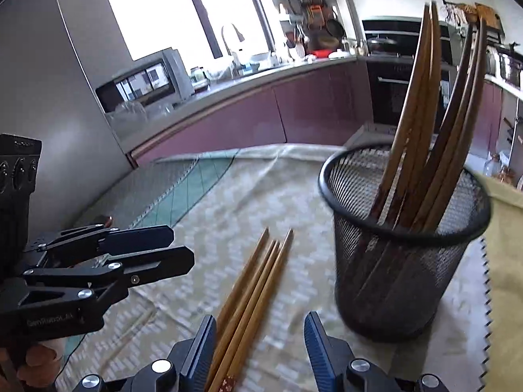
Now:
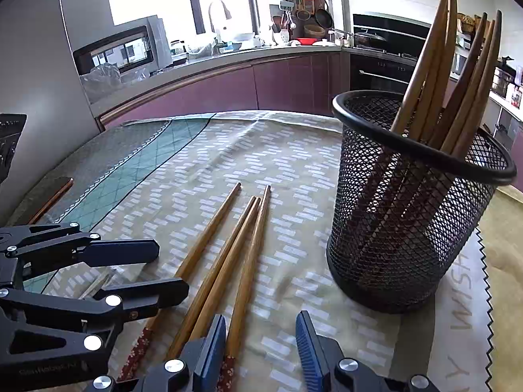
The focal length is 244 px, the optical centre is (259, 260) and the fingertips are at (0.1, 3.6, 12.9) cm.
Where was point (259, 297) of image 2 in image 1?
[276, 331]
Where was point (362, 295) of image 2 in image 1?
[363, 327]
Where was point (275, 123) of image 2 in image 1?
[293, 160]
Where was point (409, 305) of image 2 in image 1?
[405, 334]
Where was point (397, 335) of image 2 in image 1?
[391, 363]
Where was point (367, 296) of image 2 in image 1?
[367, 328]
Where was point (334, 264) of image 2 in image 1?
[339, 300]
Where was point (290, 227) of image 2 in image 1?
[304, 268]
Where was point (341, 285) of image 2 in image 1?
[345, 318]
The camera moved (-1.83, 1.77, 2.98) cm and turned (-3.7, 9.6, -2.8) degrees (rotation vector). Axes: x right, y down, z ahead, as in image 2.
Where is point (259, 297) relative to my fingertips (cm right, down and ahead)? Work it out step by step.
Same point in image 1: (276, 331)
Lens distortion: small
Without the rotation = (276, 331) rotated by (3.7, -9.6, 2.8) degrees = (232, 314)
Disparity in x = 232 - 259 = -27 px
Pixels from centre = 232 - 259 = -27 px
Depth = (focal length · move right - pixels from centre · move ahead) / disparity = (244 · (-1.83) - (-27) · 2.98) / (-27) = (-446.52 - (-80.46)) / (-27) = -366.06 / (-27) = 13.6 cm
Right of the camera = (x - centre x) · depth / focal length = (259 - 259) · 13.6 / 244 = 0.0 cm
Down from the camera = (y - centre y) · depth / focal length = (297 - 260) · 13.6 / 244 = 2.1 cm
From the fingertips = (right, down, depth) - fingertips = (0.0, 2.1, 13.6) - (0.1, 3.6, 12.9) = (-0.1, -1.5, 0.7) cm
Would closing now pinch that exact spot? maybe
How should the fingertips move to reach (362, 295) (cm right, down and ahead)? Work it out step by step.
Same point in image 1: (363, 327)
Lens distortion: significant, but it mostly cancels in the depth
Without the rotation = (363, 327) rotated by (3.7, -9.6, 2.8) degrees = (314, 311)
Disparity in x = 314 - 362 = -48 px
Pixels from centre = 314 - 259 = 55 px
Depth = (focal length · move right - pixels from centre · move ahead) / disparity = (244 · (-1.83) - 55 · 2.98) / (-48) = (-446.52 - 163.9) / (-48) = -610.42 / (-48) = 12.7 cm
Right of the camera ≈ 5.8 cm
Down from the camera ≈ 1.9 cm
From the fingertips = (right, down, depth) - fingertips = (5.8, 1.9, 12.7) - (0.1, 3.6, 12.9) = (5.7, -1.7, -0.2) cm
Would closing now pinch that exact spot? no
